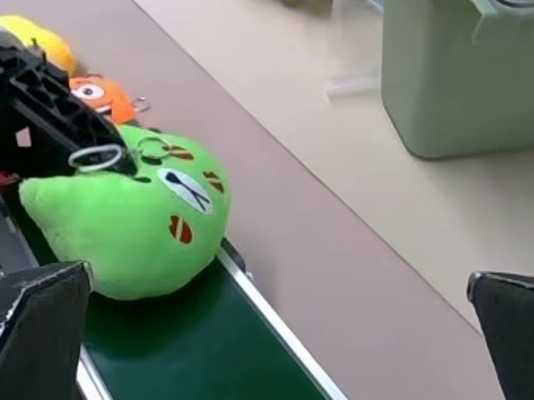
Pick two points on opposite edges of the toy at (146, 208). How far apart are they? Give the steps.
Real span ~ 9.8 cm
Edge pixels: (59, 259), (221, 166)
Span in the image = sqrt((221 - 59)**2 + (259 - 166)**2) = 187 px
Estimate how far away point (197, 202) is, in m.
0.310
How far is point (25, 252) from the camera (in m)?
0.329
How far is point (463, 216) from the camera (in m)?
0.419
